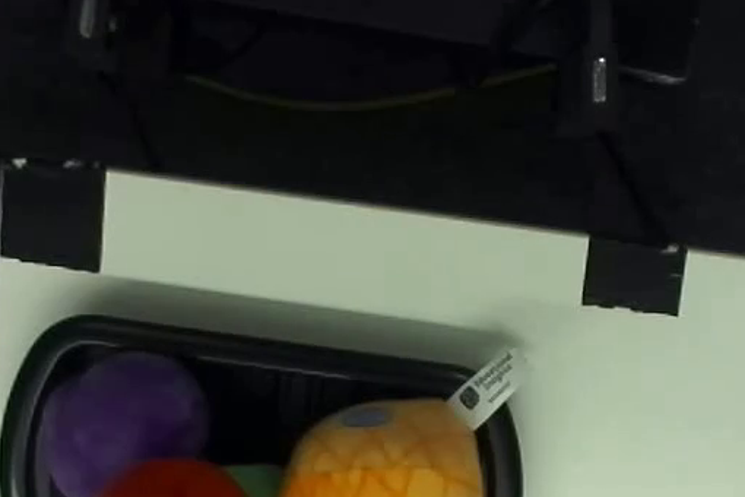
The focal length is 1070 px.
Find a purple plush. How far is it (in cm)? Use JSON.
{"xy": [127, 415], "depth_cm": 49.0}
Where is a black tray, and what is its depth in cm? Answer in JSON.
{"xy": [276, 383], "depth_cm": 53.4}
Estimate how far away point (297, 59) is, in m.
1.26
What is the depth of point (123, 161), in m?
1.29
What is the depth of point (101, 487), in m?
0.49
